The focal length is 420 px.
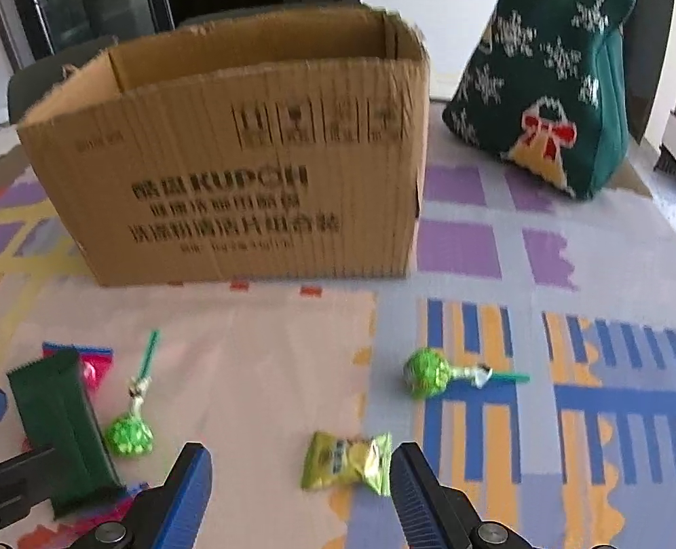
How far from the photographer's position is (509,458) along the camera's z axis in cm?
18.9

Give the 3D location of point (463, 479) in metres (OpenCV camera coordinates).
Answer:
(0.065, 0.099, 0.183)

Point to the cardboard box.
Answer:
(254, 157)

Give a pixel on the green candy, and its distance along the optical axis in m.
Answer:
(347, 461), 0.179 m

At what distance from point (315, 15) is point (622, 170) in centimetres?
36.6

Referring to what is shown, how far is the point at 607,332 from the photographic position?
24.2 centimetres

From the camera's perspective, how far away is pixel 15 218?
0.387 metres

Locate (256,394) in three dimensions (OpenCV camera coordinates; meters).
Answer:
(-0.045, 0.066, 0.221)

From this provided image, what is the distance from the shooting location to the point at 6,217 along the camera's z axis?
393 millimetres

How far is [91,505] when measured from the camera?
16.6cm

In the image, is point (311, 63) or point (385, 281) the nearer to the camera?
point (311, 63)

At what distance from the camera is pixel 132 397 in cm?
19.6

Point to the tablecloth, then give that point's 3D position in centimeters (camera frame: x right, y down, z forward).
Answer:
(601,469), at (14.8, 9.9, 17.8)

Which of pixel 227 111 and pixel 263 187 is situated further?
pixel 263 187

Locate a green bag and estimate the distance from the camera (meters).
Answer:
(546, 89), 0.296 meters

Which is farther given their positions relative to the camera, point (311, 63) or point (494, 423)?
point (494, 423)

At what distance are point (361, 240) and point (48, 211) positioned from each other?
1.190 ft

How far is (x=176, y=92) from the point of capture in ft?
0.578

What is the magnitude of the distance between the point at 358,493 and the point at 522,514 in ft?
0.279

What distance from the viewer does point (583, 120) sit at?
29.1 centimetres

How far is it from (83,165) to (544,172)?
0.353 metres
